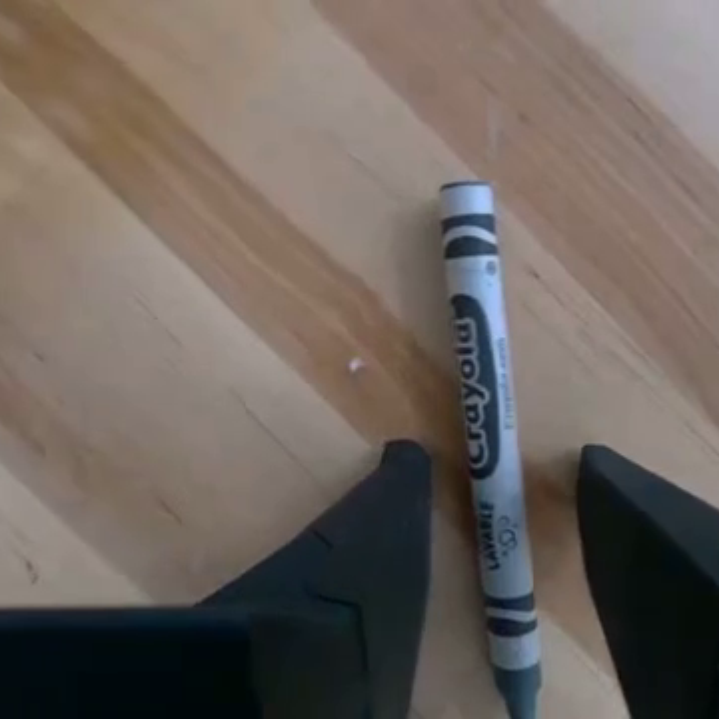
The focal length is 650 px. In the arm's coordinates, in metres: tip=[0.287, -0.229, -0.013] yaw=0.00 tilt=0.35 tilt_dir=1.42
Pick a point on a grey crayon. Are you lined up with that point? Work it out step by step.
Grey crayon: at (480, 398)
Spot straight below the gripper: (513, 470)
Error right in the image ~ -0.007 m
Error up in the image ~ 0.013 m
Image right, in the arm's axes = (cos(yaw), sin(yaw)) = (cos(0.00), sin(0.00)) = (1.000, 0.000)
Image up, in the arm's axes = (-sin(yaw), cos(yaw)) = (0.000, 1.000)
Move = error right * image right + error up * image up = -0.007 * (1.000, 0.000) + 0.013 * (0.000, 1.000) = (-0.007, 0.013) m
Goal = tip + move = (0.287, -0.229) + (-0.007, 0.013) = (0.280, -0.216) m
Distance to move = sqrt((-0.007)**2 + 0.013**2) = 0.015 m
Lined up (within 0.02 m)? 0.015 < 0.02, so yes
